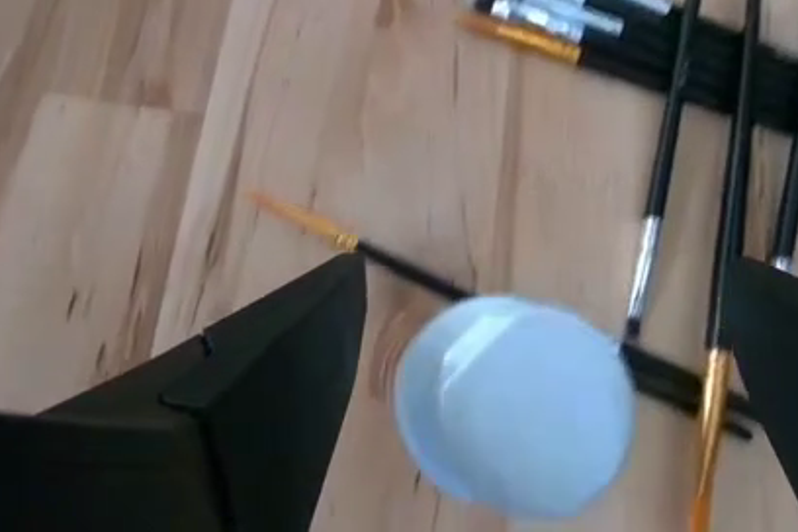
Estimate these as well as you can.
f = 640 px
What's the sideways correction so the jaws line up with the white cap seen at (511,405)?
left 0.7 centimetres
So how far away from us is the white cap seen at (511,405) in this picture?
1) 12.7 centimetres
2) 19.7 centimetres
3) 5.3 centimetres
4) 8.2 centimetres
4
